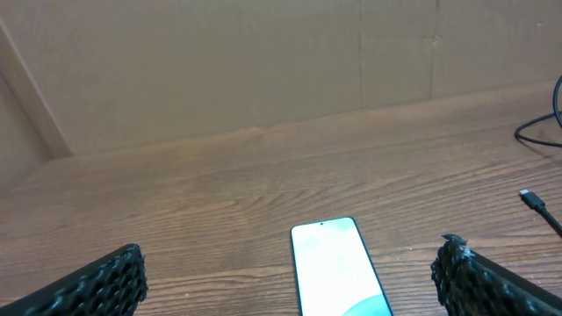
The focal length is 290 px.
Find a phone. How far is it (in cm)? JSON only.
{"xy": [338, 283], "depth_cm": 26.1}
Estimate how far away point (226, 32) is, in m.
0.541
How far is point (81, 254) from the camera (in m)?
0.365
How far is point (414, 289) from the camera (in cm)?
25.3
